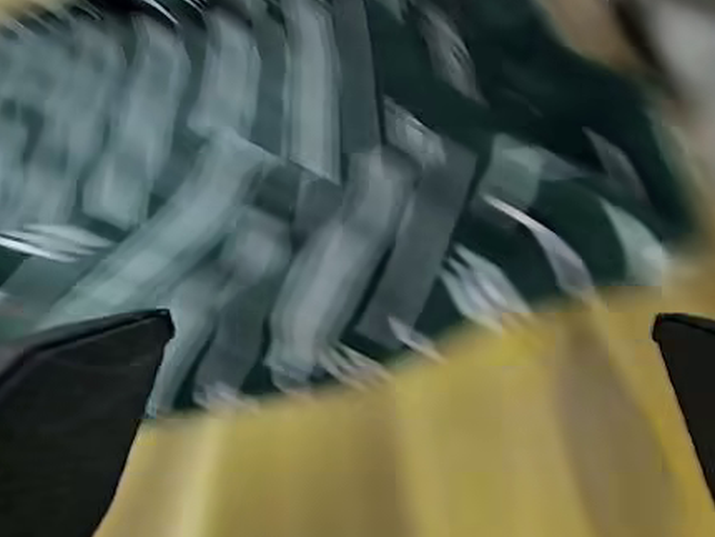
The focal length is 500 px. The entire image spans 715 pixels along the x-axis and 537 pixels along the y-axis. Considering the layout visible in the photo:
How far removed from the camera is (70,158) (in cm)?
22.9

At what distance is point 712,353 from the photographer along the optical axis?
7.4 centimetres

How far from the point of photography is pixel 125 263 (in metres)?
0.188

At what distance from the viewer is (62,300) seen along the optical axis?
19.0cm

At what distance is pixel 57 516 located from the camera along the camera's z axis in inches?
2.76

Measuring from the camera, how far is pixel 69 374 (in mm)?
72

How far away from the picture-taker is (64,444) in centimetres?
7.1
